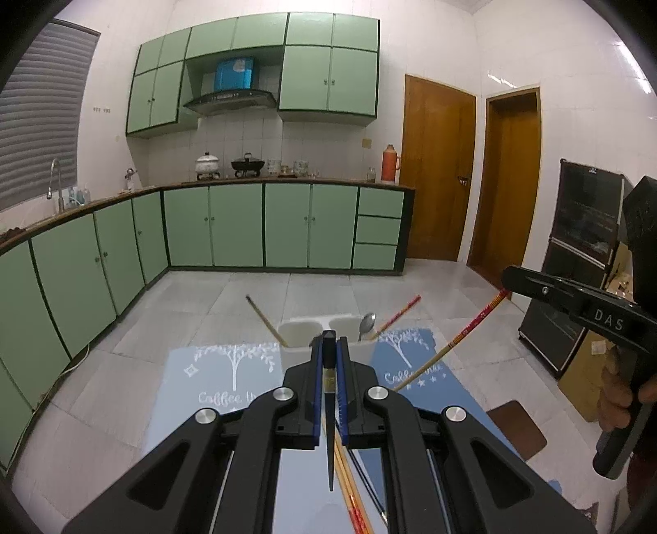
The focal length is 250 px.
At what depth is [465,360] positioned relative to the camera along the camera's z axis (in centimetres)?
119.7

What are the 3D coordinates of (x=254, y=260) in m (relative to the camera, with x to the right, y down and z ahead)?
(-0.624, -0.159, 2.049)

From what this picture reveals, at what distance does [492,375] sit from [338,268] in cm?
145.3

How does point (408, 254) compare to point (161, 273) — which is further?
point (408, 254)

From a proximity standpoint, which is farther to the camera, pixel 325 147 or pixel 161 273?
pixel 325 147

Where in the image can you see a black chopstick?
(329, 431)

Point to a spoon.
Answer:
(367, 325)

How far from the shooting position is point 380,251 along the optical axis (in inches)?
81.71

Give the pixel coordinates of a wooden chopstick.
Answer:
(265,321)

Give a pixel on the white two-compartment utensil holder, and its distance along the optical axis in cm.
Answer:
(300, 329), 39.9 cm

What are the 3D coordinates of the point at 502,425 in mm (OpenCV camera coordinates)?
(552, 462, 555)

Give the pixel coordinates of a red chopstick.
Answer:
(396, 316)

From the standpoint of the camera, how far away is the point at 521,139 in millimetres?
1611

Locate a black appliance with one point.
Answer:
(587, 247)

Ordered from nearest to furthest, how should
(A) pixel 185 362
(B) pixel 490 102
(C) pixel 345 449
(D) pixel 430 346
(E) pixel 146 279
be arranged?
(C) pixel 345 449
(A) pixel 185 362
(D) pixel 430 346
(E) pixel 146 279
(B) pixel 490 102

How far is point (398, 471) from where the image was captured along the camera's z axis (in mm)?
45

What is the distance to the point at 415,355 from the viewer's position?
0.509m

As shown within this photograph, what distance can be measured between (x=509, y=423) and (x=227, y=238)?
7.043ft

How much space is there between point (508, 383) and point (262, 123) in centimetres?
278.4

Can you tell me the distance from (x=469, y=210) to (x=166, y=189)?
3071mm

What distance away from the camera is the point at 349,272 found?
7.054ft

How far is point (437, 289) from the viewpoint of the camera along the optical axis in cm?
201.1

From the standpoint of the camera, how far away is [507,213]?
2.040 m
